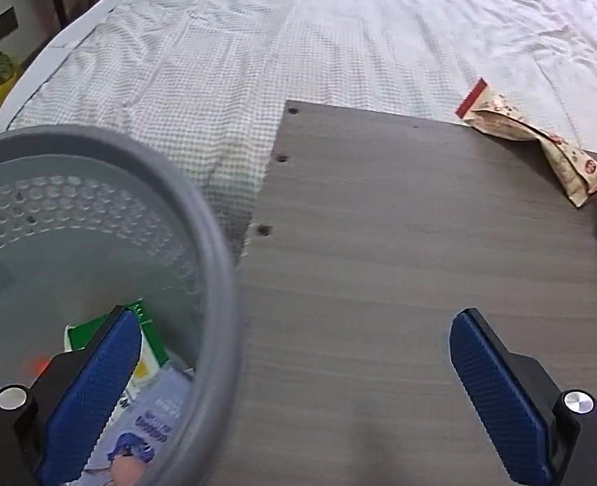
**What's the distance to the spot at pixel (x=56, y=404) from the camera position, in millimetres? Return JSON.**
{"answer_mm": 72}

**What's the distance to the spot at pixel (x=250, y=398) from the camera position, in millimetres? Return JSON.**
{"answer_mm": 182}

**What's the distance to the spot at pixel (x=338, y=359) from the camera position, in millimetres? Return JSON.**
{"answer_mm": 194}

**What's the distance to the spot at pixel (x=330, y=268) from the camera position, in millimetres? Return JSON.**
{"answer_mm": 222}

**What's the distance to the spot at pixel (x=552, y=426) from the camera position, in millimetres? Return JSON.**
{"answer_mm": 68}

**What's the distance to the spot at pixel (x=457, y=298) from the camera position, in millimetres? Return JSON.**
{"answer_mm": 213}

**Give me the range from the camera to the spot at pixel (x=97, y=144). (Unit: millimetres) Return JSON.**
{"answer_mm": 237}

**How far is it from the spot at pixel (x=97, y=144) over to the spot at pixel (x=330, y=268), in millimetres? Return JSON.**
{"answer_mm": 158}

